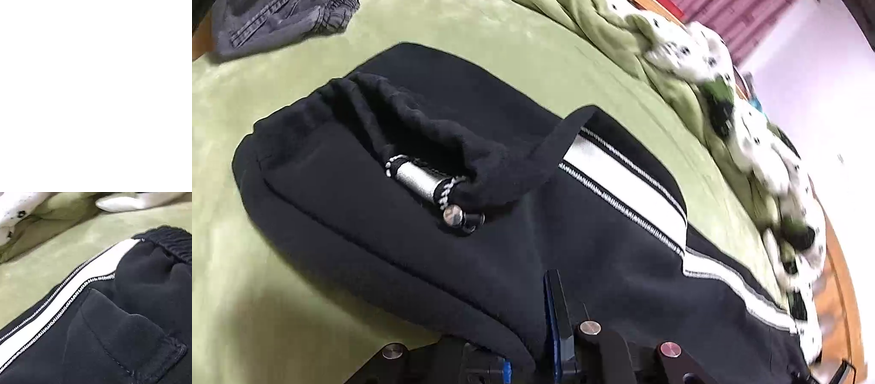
From the lens, point (69, 252) is about 43.1 centimetres away.
Point (134, 208) sits deeper in the scene than point (125, 231), by 8.3 centimetres.
Along the camera's viewing axis, point (53, 229) is 58.9 centimetres out.
The estimated depth of point (171, 217) from the camera is 38.5 centimetres.
From the camera's viewpoint, the farther of point (11, 292) and point (104, 203) is point (104, 203).
The distance of point (11, 292) from point (171, 217) is about 37.1 centimetres.
Point (134, 208) and point (69, 252) sit about 21.2 centimetres from each other.
